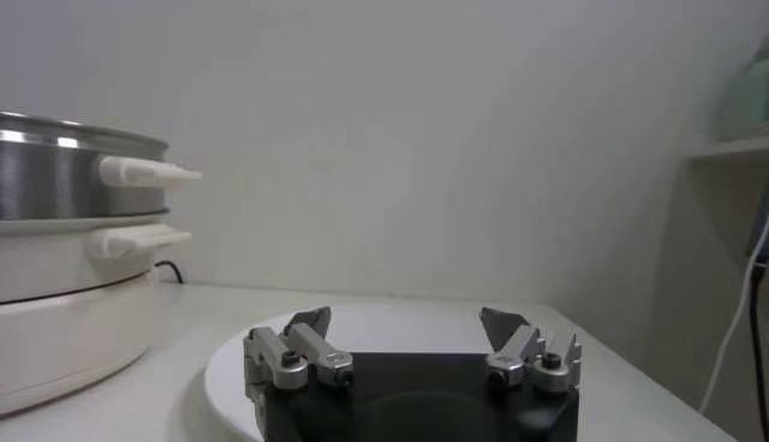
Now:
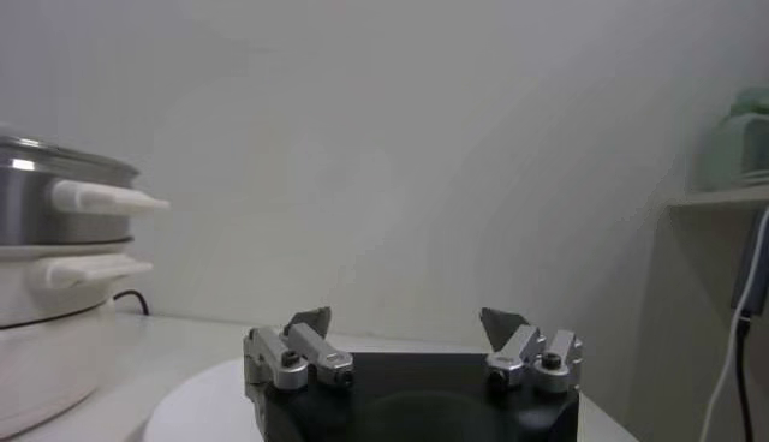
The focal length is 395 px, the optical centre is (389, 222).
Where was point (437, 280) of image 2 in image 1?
[455, 240]
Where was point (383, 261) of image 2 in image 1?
[402, 223]
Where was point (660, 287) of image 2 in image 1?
[675, 239]
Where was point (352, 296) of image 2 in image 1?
[373, 258]
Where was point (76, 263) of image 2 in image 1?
[126, 233]
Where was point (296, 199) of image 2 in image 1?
[314, 167]
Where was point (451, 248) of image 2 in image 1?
[467, 208]
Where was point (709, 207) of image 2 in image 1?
[728, 156]
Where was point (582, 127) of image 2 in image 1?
[597, 81]
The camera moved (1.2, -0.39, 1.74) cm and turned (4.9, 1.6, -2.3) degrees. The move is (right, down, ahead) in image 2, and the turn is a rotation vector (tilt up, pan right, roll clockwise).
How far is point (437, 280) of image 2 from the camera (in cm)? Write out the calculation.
Same point in image 1: (455, 240)
Lens distortion: small
Without the rotation = (455, 240) rotated by (-4.9, -1.6, 2.3) degrees = (443, 276)
Shift in x = 443 - 437 = 6 px, too small to triangulate
Depth ≈ 70.3 cm
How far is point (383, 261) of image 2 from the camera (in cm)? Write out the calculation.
Same point in image 1: (402, 223)
Lens distortion: small
Without the rotation = (402, 223) rotated by (-4.9, -1.6, 2.3) degrees = (390, 257)
Shift in x = 390 - 383 = 7 px, too small to triangulate
Depth ≈ 69.5 cm
